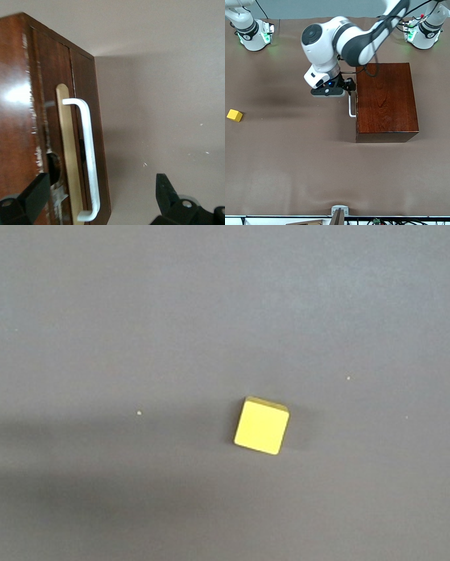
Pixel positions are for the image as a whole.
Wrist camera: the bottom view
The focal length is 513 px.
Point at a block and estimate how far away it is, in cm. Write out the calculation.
Location: (260, 427)
Endpoints: (255, 451), (268, 401)
Size in pixels = √((268 − 255)² + (451 − 401)²) = 52 px
True size ≈ 5.7 cm
Distance = focal length × true size ÷ size in pixels = 513 × 5.7 ÷ 52 = 56.2 cm
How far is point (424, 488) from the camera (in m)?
0.613
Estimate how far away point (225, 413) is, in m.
0.605
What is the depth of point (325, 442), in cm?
60.8
